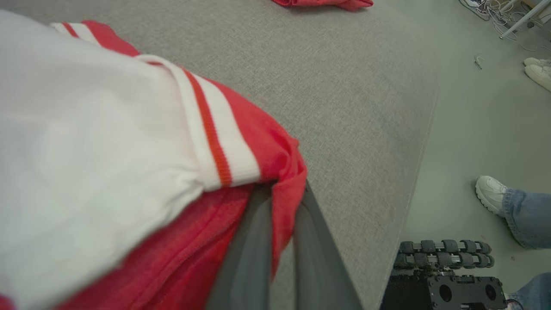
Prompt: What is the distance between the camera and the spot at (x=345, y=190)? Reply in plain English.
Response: The depth is 13.1 centimetres.

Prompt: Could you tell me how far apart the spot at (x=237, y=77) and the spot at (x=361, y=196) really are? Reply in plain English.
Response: Straight line: 11.1 centimetres.

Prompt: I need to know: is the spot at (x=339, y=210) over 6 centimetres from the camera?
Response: Yes

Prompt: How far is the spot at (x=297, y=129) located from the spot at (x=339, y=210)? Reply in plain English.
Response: Around 5.6 centimetres.

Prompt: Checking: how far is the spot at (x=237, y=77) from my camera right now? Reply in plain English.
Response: Roughly 13.7 centimetres from the viewpoint.

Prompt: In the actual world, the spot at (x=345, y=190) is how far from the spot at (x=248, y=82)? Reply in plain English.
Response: Close to 9.3 centimetres.

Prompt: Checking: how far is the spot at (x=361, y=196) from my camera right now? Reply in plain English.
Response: The camera is 13.4 centimetres from the spot at (x=361, y=196).

